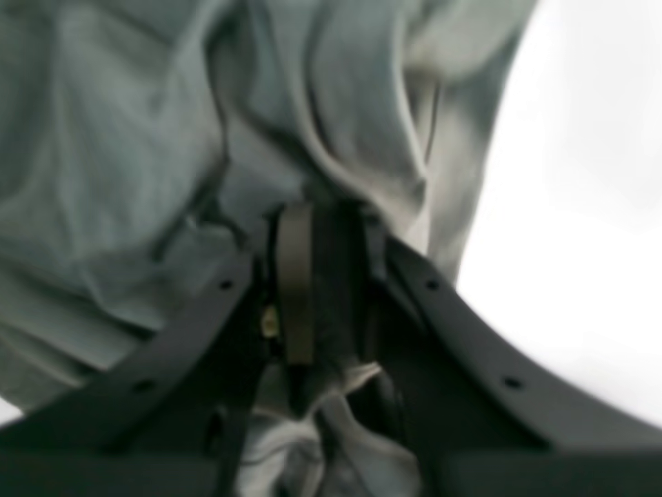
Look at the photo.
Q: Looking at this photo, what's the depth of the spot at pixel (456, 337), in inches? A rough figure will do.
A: 3 in.
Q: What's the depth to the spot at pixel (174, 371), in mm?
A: 60 mm.
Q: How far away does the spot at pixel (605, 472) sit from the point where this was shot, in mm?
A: 38 mm.
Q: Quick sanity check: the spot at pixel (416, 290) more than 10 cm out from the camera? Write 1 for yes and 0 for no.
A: 0
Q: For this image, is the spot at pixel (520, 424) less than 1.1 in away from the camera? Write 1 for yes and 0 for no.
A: 0
